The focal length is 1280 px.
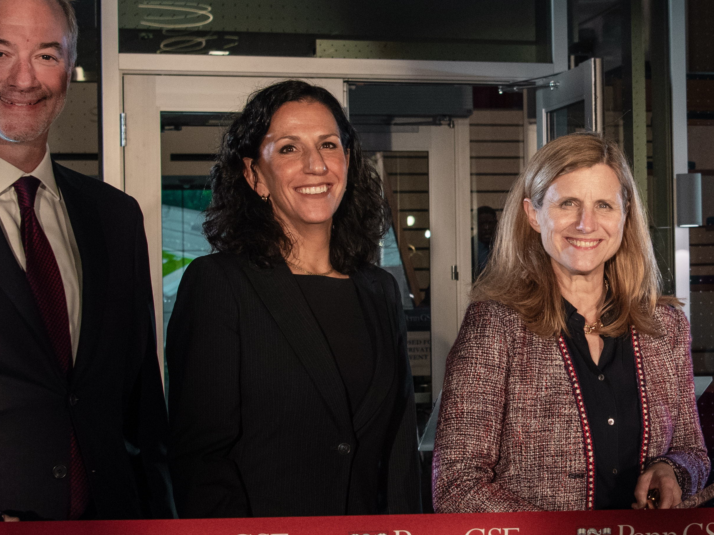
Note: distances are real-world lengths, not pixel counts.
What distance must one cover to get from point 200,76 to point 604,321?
11.8 feet

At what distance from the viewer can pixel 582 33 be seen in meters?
5.97

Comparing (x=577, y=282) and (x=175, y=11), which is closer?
(x=577, y=282)

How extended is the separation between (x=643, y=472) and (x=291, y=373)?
2.23 feet

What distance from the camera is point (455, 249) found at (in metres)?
6.22

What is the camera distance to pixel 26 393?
2292 mm

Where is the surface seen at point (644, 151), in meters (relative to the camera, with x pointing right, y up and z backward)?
(1.36, 0.55, -5.99)

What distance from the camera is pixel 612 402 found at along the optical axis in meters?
2.37

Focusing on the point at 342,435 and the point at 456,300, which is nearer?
the point at 342,435

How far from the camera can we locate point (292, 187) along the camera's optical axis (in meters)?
2.41

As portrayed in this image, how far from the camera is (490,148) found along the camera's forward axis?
241 inches

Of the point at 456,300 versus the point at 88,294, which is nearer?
the point at 88,294

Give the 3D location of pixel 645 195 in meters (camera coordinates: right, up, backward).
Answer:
(1.36, 0.34, -5.94)

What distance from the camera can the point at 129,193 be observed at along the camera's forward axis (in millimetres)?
5404

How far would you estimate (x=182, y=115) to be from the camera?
18.9 ft

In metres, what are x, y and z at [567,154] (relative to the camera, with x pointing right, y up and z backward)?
(0.40, 0.21, -2.40)

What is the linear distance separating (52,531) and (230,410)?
0.35 m

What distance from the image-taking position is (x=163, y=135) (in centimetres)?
575

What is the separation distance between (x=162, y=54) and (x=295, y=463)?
363 centimetres

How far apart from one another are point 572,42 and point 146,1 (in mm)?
1936

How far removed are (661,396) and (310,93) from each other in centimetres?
89
